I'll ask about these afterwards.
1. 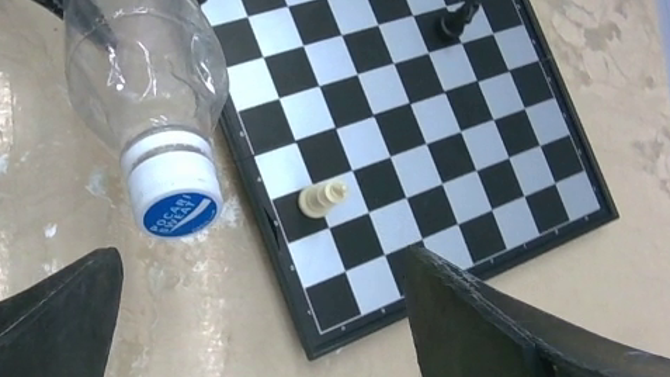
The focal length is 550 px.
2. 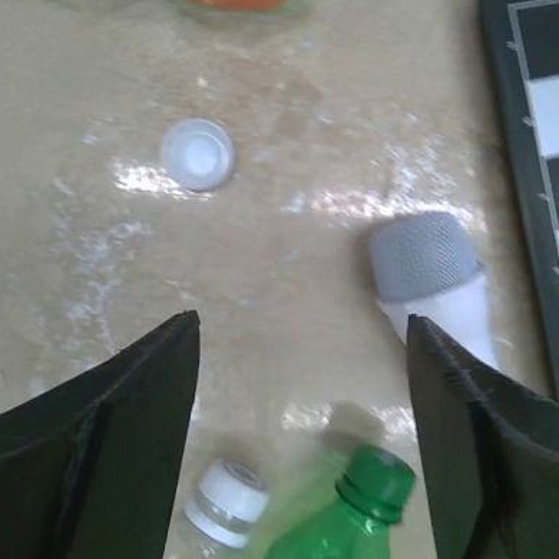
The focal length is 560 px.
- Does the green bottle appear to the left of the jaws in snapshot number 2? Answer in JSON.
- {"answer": false}
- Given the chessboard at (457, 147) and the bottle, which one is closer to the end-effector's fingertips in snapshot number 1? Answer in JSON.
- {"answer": "bottle"}
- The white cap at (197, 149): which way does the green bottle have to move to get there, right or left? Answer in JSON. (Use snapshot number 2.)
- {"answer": "left"}
